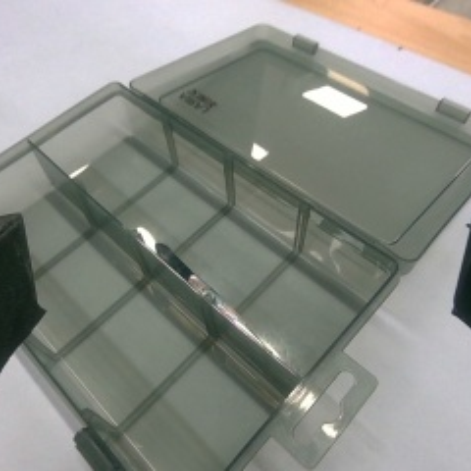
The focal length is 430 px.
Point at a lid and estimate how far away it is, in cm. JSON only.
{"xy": [385, 152], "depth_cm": 25.9}
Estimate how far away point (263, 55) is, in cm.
31.7
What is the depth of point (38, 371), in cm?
20.4
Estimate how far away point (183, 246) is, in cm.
23.6
